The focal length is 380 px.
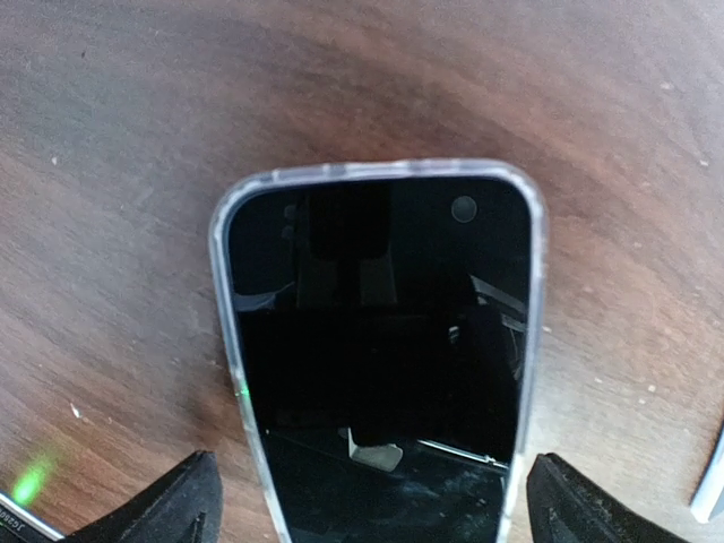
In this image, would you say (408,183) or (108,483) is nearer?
(408,183)

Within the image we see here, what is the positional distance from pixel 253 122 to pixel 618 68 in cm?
9.8

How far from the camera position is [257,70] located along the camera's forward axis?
76mm

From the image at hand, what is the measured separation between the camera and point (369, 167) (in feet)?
0.276

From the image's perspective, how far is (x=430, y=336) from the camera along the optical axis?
0.095 meters

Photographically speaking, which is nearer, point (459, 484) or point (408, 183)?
point (408, 183)

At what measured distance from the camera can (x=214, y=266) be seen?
8.8 cm

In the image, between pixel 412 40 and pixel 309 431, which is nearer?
pixel 412 40

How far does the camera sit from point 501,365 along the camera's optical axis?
99 millimetres

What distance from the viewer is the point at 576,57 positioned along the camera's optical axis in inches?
3.09

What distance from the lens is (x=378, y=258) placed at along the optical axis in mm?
89

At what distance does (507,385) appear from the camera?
3.99 inches

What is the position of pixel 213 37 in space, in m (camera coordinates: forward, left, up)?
(0.073, 0.038, 0.059)

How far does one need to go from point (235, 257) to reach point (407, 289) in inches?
1.67

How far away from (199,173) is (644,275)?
127 mm

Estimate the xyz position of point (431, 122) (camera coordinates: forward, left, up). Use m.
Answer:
(0.082, -0.014, 0.037)

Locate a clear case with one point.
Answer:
(379,362)

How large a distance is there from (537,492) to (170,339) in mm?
109
